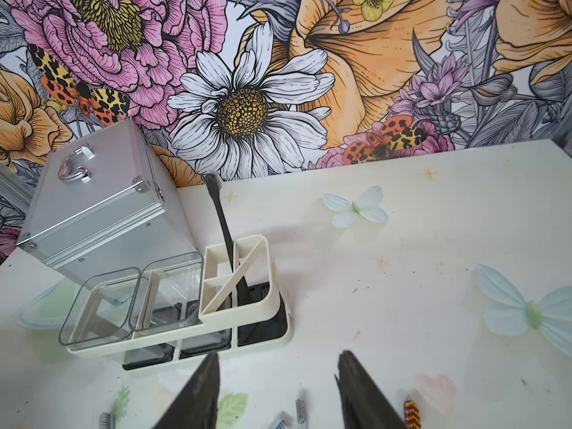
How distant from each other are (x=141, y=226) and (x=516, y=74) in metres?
0.612

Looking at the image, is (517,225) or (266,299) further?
(517,225)

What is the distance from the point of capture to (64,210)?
0.288 metres

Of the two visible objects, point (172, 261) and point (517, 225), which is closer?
point (172, 261)

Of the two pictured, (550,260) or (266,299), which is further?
(550,260)

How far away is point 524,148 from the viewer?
43.8cm

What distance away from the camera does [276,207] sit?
45.4 cm

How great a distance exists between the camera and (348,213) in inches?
16.30

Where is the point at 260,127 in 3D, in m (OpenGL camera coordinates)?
(-0.050, 0.157, -0.472)

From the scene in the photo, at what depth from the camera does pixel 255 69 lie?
1.317 feet

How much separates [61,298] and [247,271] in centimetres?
39.1

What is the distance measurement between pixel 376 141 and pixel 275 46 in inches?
9.74

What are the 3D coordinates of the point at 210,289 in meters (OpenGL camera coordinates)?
(-0.076, -0.070, -0.233)

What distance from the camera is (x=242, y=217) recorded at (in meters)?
0.452

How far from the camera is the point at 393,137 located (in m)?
0.482

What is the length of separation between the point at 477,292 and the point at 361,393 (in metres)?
0.313

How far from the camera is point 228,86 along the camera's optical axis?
42.1 cm

